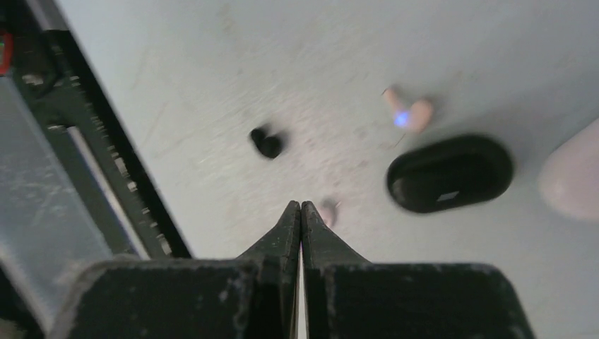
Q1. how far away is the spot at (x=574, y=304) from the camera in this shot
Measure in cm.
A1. 17.6

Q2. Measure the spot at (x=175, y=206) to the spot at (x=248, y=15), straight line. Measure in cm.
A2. 20.2

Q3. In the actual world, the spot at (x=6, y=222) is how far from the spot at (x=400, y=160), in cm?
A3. 70.3

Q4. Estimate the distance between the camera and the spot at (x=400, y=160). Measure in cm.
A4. 17.7

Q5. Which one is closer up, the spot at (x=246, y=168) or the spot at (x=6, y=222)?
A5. spot at (x=246, y=168)

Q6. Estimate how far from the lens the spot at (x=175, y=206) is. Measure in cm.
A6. 31.2

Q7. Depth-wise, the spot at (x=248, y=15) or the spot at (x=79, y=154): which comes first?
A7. spot at (x=248, y=15)

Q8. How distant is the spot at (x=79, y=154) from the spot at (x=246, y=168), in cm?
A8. 24.1

